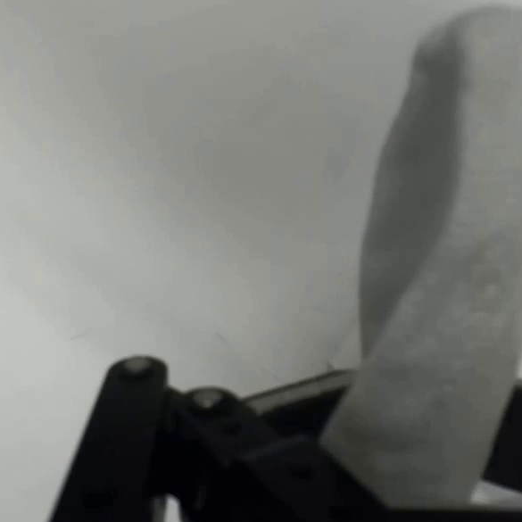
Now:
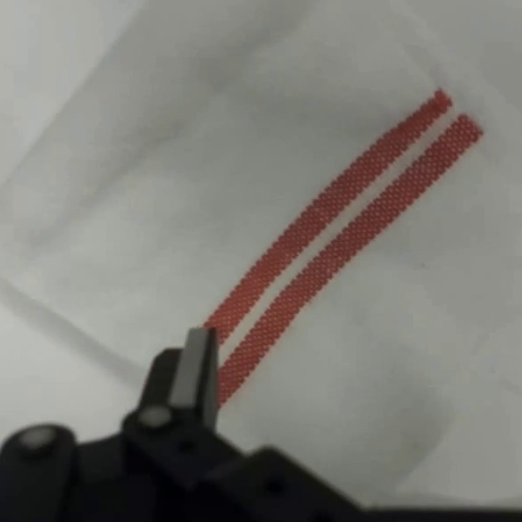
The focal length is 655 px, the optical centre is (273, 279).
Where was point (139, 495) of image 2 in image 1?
on the gripper
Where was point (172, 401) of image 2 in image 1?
on the gripper
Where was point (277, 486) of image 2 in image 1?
on the gripper
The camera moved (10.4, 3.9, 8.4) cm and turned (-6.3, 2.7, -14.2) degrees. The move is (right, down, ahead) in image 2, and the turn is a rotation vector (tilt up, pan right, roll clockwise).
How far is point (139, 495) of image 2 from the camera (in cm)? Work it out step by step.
Match in image 1: it moves with the camera, so can't triangulate
Estimated depth ≈ 10.7 cm
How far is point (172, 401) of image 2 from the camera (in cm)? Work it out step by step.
Match in image 1: it moves with the camera, so can't triangulate
Estimated depth ≈ 12.1 cm
